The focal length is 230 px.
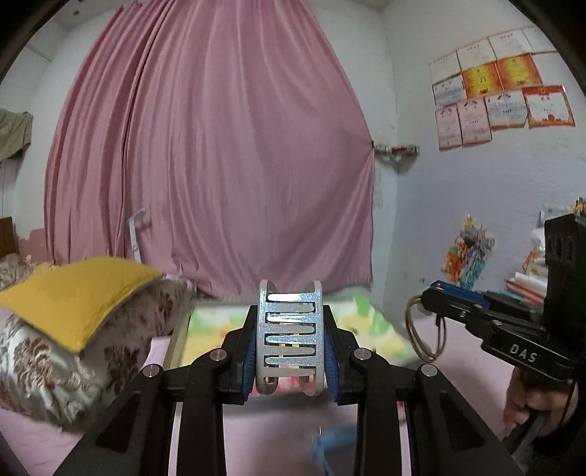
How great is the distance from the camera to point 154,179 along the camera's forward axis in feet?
3.715

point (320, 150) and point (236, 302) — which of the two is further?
point (320, 150)

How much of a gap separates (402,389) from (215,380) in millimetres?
65

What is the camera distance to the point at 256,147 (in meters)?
1.179

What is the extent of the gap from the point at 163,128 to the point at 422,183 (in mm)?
1667

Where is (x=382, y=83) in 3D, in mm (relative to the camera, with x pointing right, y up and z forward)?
(723, 1335, 1258)

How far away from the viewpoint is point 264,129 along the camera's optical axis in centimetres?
116.3

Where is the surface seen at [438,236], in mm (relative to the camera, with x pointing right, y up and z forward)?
(874, 109, 1111)

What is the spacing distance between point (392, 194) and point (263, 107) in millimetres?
1058

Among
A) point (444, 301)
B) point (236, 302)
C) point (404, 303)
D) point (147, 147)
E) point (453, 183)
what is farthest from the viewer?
point (404, 303)

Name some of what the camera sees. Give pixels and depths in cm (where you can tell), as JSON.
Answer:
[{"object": "wide silver glitter cuff bracelet", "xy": [290, 337]}, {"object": "floral pillow", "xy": [43, 366]}, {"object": "colourful folded blanket", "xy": [215, 329], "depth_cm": 36.1}, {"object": "yellow pillow", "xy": [76, 293]}, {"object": "pink curtain", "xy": [212, 146], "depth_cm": 114.7}]

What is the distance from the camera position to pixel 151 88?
95.6 centimetres

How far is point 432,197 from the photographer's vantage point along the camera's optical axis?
1.140 metres

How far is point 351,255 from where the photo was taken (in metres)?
1.475

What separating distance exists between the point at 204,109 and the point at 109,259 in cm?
99.7

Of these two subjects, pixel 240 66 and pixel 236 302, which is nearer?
pixel 236 302

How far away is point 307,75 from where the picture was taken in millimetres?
1113

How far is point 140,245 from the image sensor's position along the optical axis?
1178 mm
